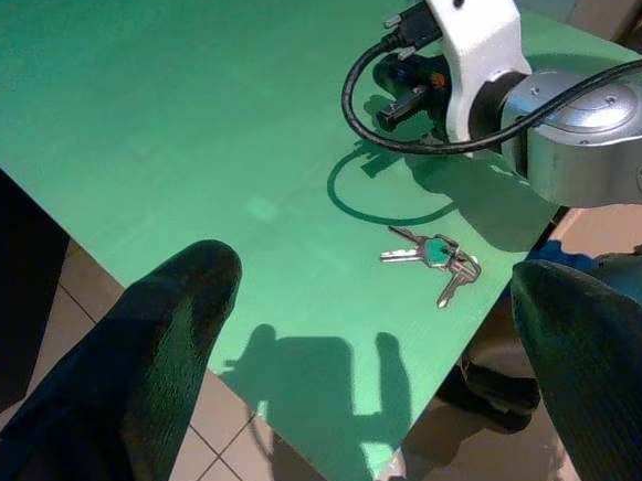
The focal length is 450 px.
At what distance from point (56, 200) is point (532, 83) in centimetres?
32.7

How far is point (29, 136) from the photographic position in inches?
14.54

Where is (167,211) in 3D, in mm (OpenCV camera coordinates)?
(-111, -21, 329)

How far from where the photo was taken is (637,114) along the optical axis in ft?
0.66

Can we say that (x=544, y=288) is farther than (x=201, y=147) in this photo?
No

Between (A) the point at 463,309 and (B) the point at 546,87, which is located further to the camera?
(A) the point at 463,309

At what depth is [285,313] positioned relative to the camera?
0.951 ft

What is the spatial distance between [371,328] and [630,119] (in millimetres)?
176

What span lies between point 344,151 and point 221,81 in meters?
0.14

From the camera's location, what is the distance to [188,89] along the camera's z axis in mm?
393

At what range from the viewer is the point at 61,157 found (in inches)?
14.08

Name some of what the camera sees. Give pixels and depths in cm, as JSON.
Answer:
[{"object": "green table", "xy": [195, 135], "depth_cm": 36.6}]

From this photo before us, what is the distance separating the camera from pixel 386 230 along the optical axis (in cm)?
31.7

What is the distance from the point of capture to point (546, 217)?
1.045 feet

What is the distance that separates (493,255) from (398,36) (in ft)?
0.52

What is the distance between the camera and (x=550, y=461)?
735mm

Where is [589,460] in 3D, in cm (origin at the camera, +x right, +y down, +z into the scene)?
(4.3, 3.6, 7.2)

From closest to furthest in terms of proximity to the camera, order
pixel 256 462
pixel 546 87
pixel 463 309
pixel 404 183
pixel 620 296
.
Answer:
pixel 620 296
pixel 546 87
pixel 463 309
pixel 404 183
pixel 256 462
